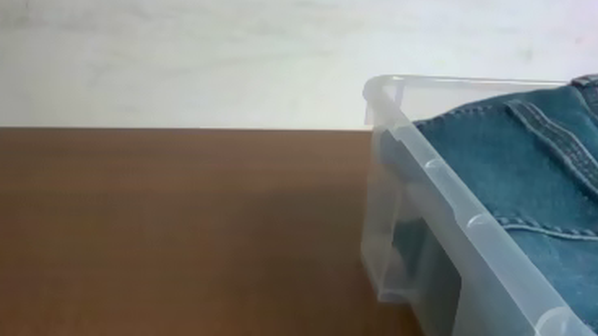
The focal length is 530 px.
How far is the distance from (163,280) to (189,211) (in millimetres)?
97

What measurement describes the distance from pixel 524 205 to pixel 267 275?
0.609 ft

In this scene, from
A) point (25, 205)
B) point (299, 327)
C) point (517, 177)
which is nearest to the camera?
point (517, 177)

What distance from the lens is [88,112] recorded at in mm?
599

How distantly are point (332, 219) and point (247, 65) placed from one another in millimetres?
232

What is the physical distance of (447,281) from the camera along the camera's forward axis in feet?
1.021

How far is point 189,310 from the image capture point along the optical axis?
1.138ft

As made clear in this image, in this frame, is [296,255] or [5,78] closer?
[296,255]

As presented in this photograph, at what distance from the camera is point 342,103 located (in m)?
0.659

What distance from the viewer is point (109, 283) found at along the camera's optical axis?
36.1 cm

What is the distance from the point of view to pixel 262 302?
36.6cm

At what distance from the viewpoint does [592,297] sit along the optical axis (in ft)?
0.750

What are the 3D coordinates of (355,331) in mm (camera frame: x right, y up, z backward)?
(36, -108, -352)

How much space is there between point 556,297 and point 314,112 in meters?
0.486

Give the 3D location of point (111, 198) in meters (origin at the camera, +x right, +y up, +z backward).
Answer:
(-0.172, -0.028, -0.464)

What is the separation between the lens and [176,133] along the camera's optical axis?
0.606 metres

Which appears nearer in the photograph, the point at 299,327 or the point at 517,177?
the point at 517,177

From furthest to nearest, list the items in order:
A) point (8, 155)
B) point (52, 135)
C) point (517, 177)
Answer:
1. point (52, 135)
2. point (8, 155)
3. point (517, 177)

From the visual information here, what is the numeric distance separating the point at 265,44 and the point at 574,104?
13.15 inches

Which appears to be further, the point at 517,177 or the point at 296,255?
the point at 296,255

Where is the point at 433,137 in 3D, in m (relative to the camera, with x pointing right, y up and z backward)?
(0.082, 0.019, -0.351)

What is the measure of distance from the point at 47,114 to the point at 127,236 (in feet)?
0.863

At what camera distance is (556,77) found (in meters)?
0.700
